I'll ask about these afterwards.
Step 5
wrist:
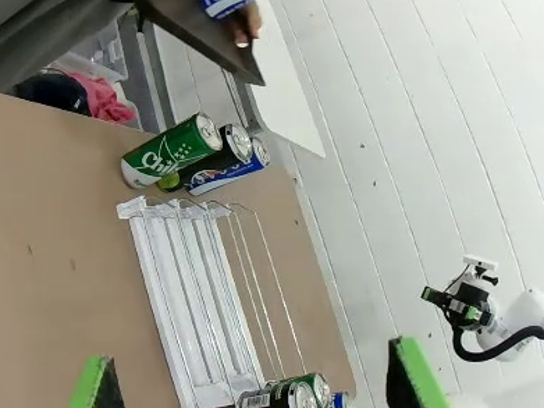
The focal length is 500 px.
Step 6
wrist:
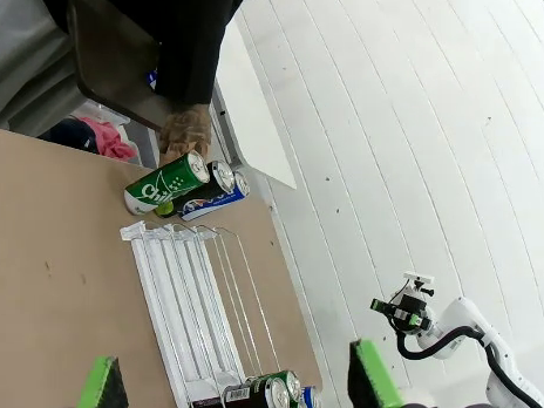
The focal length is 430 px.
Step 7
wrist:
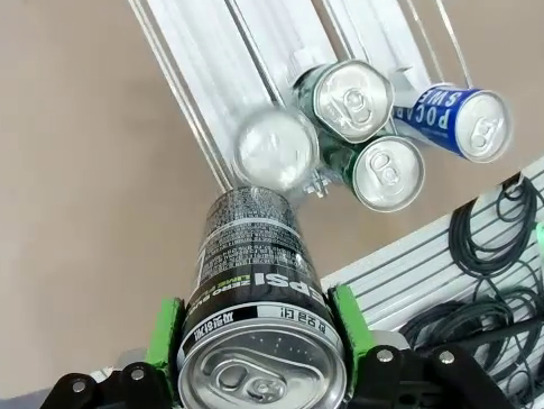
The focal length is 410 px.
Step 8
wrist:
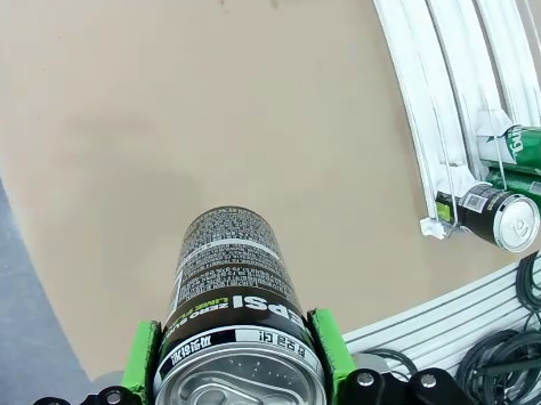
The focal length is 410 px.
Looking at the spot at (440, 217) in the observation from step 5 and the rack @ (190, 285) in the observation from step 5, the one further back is the spot at (440, 217) in the observation from step 5.
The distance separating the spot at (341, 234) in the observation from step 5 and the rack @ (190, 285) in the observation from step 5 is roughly 155 cm.
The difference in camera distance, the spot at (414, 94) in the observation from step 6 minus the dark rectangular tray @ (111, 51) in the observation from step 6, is 144 cm.
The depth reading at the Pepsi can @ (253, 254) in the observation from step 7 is 15 cm.
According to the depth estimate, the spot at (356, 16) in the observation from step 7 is 35 cm from the camera.
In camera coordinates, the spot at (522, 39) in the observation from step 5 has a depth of 194 cm.
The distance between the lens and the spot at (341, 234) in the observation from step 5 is 216 cm.
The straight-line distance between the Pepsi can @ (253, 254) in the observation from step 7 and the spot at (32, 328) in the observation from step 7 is 42 cm.
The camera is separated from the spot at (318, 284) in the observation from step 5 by 116 cm.
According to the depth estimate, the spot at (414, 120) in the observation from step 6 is 208 cm from the camera.
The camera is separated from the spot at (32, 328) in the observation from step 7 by 43 cm.
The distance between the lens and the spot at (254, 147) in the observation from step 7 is 25 cm.
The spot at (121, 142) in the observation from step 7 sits 37 cm from the camera.
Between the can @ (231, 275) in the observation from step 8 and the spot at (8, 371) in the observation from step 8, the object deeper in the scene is the spot at (8, 371) in the observation from step 8.
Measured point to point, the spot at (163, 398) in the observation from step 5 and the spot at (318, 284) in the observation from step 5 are 65 cm apart.
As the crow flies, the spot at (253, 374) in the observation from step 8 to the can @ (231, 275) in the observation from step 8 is 5 cm.
